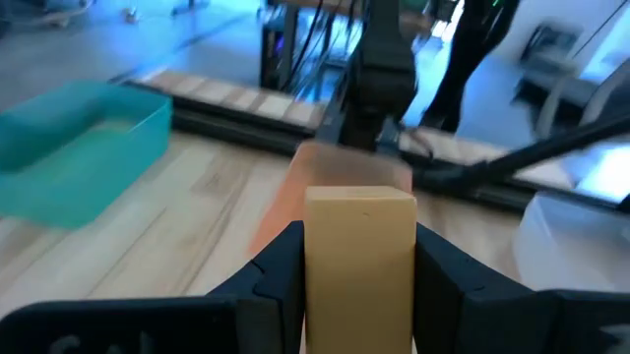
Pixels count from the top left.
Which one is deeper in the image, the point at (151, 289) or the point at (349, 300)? point at (151, 289)
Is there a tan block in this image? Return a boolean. True
